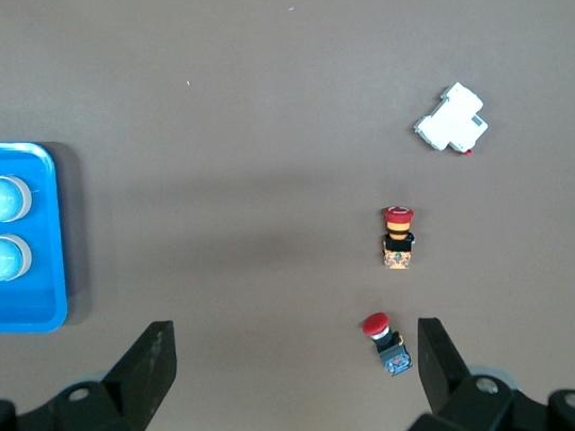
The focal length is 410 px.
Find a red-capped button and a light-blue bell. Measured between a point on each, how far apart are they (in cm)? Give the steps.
Red-capped button: pixel (377, 323), depth ≈ 55.2 cm
Light-blue bell: pixel (4, 195), depth ≈ 53.9 cm
Difference across the image ≈ 52.1 cm
Depth difference = 55.2 - 53.9 = 1.3 cm
Total distance = sqrt(difference across the image^2 + depth difference^2) = sqrt(52.1^2 + 1.3^2) = 52.1 cm
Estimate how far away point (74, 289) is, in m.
0.590
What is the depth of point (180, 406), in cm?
60.7
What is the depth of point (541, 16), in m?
0.522
